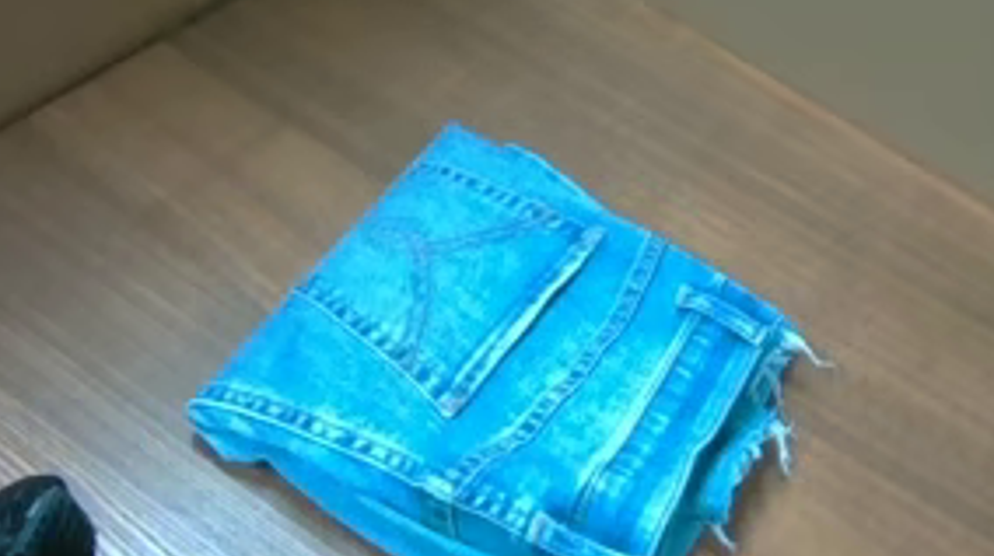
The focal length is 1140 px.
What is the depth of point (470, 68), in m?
0.758
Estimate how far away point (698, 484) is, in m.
0.545
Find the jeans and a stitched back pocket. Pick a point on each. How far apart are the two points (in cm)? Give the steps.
Jeans: pixel (509, 379), depth ≈ 55.3 cm
Stitched back pocket: pixel (446, 271), depth ≈ 58.6 cm
Gap in the image plane ≈ 6.1 cm
Depth gap = 58.6 - 55.3 = 3.3 cm
Distance = √(gap in the image plane² + depth gap²) = √(6.1² + 3.3²) = 6.9 cm
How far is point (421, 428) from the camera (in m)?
0.514
